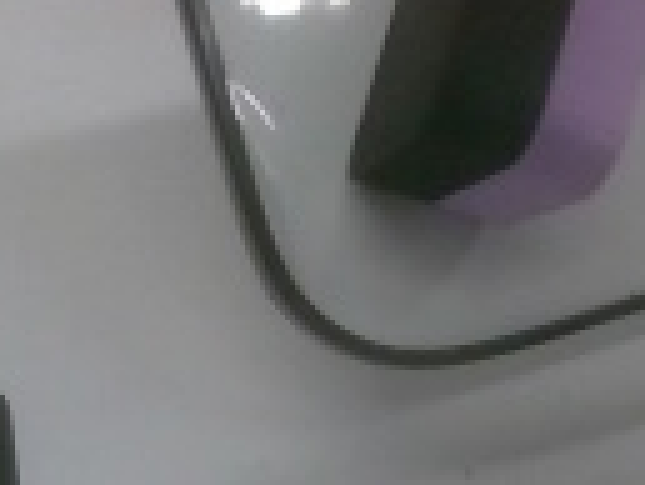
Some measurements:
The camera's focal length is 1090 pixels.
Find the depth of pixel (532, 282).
Approximately 19.0 cm
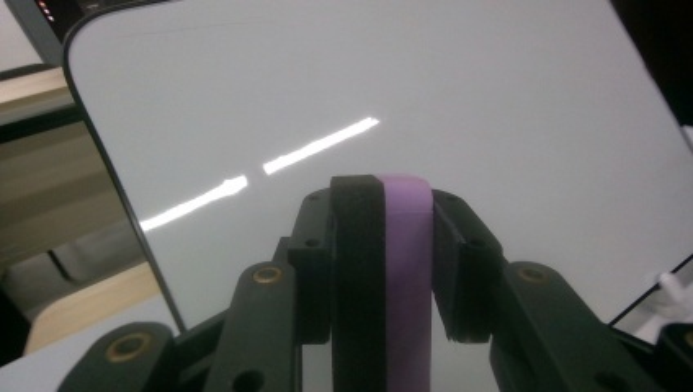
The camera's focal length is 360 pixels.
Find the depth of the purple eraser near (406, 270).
Approximately 9.3 cm
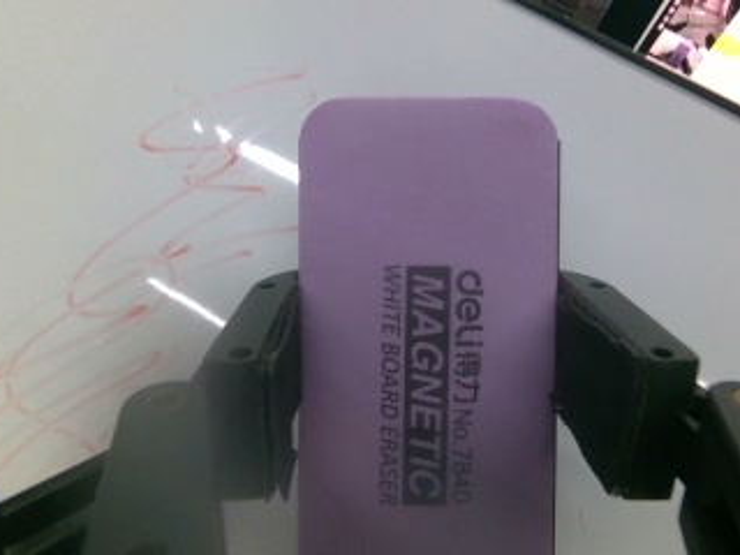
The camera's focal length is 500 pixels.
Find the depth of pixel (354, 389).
Approximately 8.6 cm
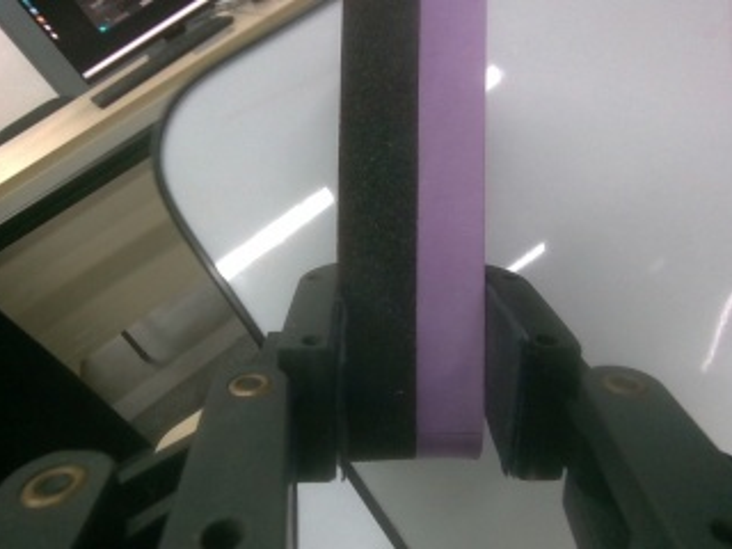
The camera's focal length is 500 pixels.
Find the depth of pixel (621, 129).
Approximately 16.1 cm
